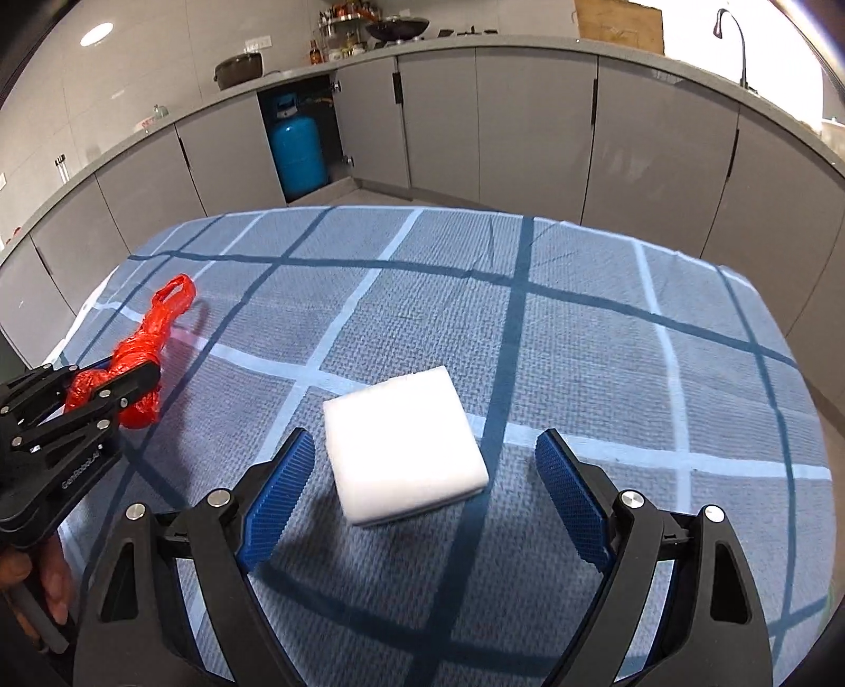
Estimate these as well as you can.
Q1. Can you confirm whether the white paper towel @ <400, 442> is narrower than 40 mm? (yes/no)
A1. no

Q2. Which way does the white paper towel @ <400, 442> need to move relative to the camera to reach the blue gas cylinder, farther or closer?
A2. farther

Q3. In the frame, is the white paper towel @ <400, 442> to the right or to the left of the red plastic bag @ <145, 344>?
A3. right

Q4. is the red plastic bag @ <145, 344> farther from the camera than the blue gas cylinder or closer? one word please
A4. closer

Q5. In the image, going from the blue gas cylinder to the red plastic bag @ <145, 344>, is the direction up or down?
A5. down

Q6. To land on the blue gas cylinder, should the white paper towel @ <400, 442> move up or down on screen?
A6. up

